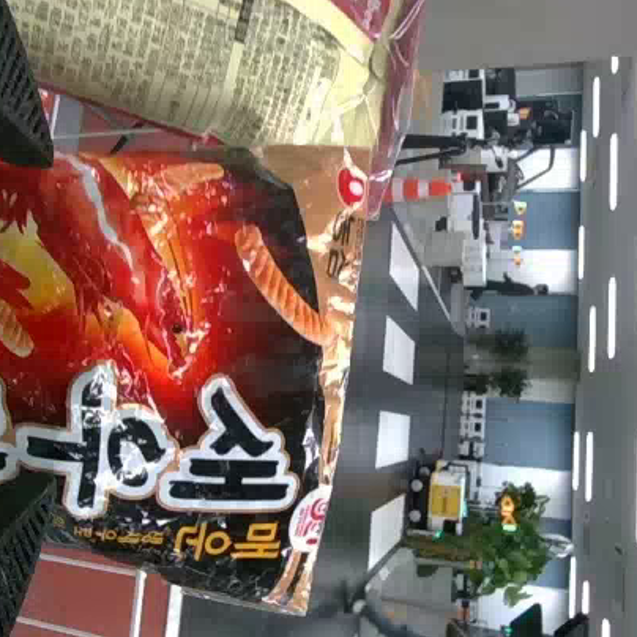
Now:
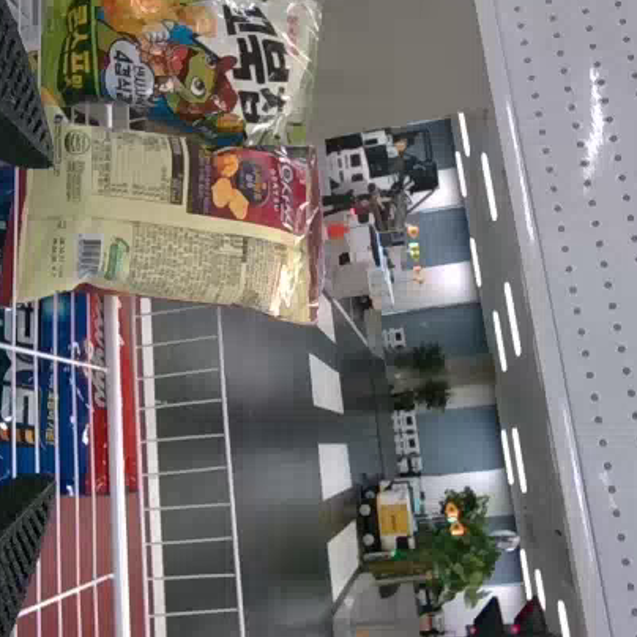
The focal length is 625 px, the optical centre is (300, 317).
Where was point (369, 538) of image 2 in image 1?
[416, 514]
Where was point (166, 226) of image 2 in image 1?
out of view
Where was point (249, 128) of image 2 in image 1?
out of view
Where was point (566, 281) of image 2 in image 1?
out of view
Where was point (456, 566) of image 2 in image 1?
[501, 562]
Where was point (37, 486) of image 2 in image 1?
on the gripper
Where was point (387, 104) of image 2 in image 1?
[524, 35]
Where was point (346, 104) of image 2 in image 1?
[475, 30]
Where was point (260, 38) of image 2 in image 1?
out of view
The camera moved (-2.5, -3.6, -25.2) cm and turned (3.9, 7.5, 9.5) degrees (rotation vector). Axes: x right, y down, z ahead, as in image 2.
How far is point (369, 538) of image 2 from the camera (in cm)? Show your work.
Same point in image 1: (416, 514)
Lens distortion: small
With the camera's turn undone = (416, 514) rotated by (-3.9, -7.5, -9.5) degrees = (369, 542)
Disparity in y = 542 − 538 = 4 px, too small to triangulate
Depth by eye ≈ 711.0 cm
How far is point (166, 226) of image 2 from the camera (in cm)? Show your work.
Same point in image 1: out of view, so can't triangulate
Depth by eye ≈ 44.5 cm
